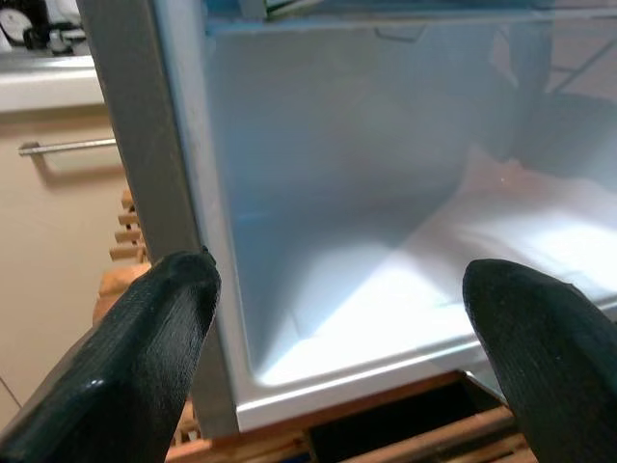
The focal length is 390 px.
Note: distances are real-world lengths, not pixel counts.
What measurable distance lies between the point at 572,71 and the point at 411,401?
13.16 inches

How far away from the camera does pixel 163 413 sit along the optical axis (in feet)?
0.23

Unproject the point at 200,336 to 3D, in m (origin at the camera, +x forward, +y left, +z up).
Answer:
(0.088, 0.025, -0.023)

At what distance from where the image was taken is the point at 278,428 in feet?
0.85

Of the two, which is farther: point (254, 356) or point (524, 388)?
point (254, 356)

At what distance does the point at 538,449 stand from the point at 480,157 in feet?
1.36

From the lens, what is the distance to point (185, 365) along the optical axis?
7.9 cm

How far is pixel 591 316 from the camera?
66 mm

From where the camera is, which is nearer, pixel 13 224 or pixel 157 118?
pixel 157 118

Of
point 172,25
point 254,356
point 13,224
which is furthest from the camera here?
point 13,224

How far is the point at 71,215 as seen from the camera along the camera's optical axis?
1.856 feet

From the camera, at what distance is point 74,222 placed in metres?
0.57

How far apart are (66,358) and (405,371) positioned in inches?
9.40

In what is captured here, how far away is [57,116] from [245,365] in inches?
18.19

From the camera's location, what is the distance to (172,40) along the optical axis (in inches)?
5.15

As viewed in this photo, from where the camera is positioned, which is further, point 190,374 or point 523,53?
point 523,53

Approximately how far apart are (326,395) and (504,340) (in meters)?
0.19

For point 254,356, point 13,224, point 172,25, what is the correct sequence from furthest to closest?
point 13,224, point 254,356, point 172,25

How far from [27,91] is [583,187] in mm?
633

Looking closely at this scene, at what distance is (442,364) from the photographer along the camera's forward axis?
10.73 inches

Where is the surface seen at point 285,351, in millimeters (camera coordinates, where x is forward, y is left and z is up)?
(260, 18, -79)

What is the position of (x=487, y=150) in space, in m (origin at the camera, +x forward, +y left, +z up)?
(0.437, -0.196, 0.092)

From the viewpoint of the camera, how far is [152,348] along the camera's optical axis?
65mm
